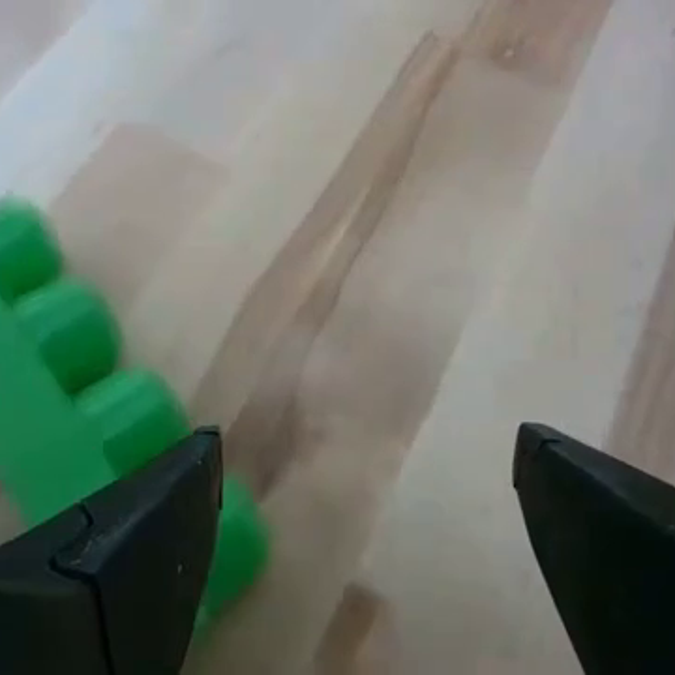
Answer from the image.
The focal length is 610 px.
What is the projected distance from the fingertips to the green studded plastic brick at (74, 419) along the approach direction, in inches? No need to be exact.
1in.

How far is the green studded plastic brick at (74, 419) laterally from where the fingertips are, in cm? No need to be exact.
Left 7cm.

